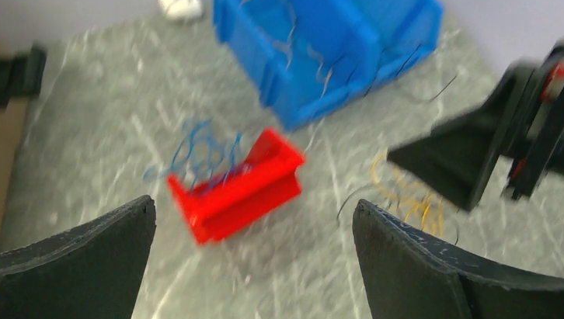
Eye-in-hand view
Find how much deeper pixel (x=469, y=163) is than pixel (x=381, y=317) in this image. Approx. 12.3 cm.
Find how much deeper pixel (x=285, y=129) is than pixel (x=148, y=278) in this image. Approx. 9.3 cm.
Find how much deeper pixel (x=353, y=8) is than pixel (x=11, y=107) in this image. Approx. 8.5 cm.
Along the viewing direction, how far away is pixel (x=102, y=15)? Approx. 51.1 cm.
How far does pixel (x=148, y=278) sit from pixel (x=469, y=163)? Approx. 37.2 cm.
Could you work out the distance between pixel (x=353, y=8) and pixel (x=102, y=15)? Approx. 38.2 cm.
